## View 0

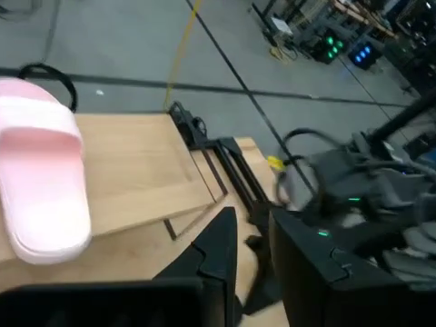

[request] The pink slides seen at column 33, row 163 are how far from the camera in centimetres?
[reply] 33.1
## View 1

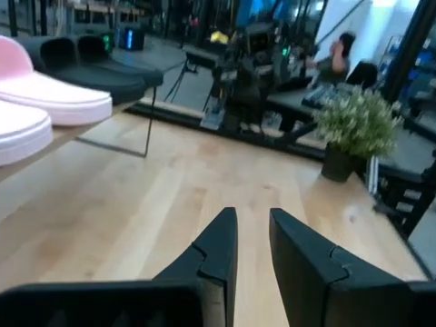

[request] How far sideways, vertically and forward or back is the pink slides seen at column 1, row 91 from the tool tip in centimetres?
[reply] 23.0 left, 2.8 up, 19.4 forward
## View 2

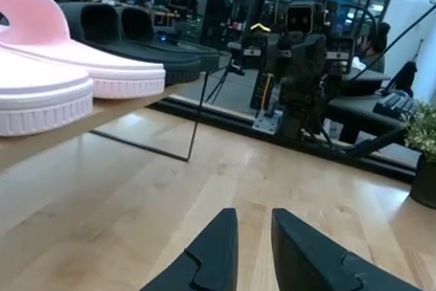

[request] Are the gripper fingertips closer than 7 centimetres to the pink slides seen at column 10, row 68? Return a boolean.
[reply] False
